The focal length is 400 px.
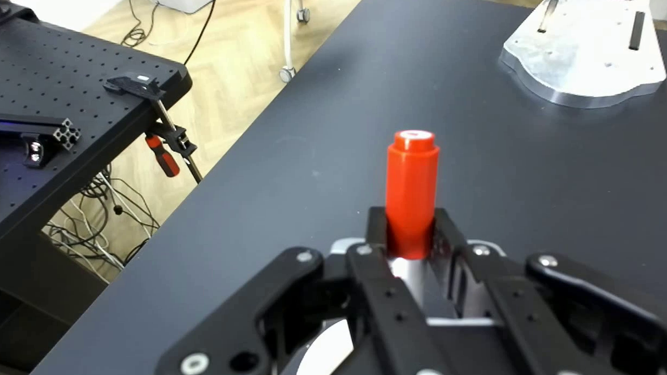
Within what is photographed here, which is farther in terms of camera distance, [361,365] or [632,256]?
[632,256]

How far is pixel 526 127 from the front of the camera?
1.558 ft

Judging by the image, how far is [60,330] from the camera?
0.794 meters

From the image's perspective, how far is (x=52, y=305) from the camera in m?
0.610

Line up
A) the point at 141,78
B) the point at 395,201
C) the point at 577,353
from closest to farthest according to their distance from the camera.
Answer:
1. the point at 577,353
2. the point at 395,201
3. the point at 141,78

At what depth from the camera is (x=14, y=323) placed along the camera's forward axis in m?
0.730

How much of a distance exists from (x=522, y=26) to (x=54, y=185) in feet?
2.160

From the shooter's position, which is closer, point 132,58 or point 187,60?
point 132,58

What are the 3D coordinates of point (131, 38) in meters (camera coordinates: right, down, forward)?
(-1.098, -0.812, 2.170)

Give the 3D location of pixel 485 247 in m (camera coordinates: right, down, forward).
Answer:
(0.050, 0.020, 0.131)

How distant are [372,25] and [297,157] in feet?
0.958

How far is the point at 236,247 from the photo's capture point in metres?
0.407

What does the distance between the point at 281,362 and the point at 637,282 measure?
14.80 inches

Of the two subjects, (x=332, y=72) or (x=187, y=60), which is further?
(x=187, y=60)

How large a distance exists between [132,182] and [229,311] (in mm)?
1545

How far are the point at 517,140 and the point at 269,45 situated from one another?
176.8 centimetres

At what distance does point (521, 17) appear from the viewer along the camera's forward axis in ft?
2.020

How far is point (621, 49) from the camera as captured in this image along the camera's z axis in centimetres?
52.0

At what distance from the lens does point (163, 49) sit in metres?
2.074

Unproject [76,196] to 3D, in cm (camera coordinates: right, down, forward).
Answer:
(-87.7, 3.2, 136.1)

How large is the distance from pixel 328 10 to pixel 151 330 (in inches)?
84.21

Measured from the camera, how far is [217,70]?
190.9cm

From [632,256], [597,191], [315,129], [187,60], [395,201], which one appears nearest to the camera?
[395,201]
